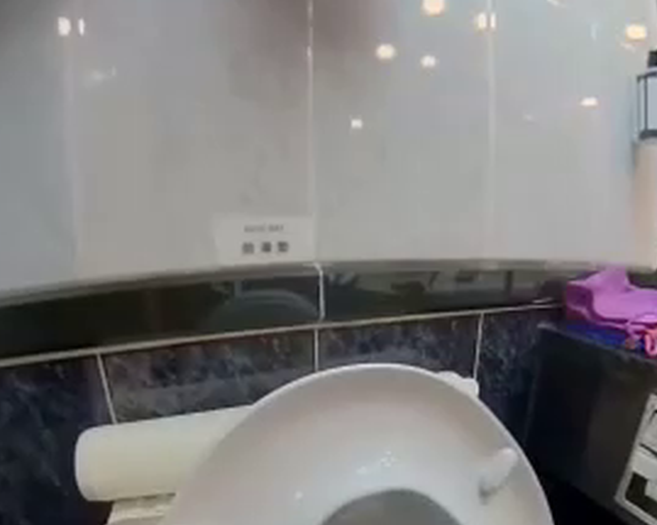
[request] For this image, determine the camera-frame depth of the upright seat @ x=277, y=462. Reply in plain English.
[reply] The upright seat @ x=277, y=462 sits about 0.194 m away.
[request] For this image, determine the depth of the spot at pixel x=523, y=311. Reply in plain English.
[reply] The spot at pixel x=523, y=311 sits about 0.496 m away.
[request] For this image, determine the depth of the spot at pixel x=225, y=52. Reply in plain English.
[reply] The spot at pixel x=225, y=52 sits about 0.358 m away.
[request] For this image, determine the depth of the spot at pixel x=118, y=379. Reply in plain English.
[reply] The spot at pixel x=118, y=379 sits about 0.343 m away.
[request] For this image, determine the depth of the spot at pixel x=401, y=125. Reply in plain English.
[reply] The spot at pixel x=401, y=125 sits about 0.418 m away.
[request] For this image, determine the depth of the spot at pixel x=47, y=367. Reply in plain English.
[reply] The spot at pixel x=47, y=367 sits about 0.320 m away.
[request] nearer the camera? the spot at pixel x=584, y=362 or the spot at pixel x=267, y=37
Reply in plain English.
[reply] Looks like the spot at pixel x=267, y=37.
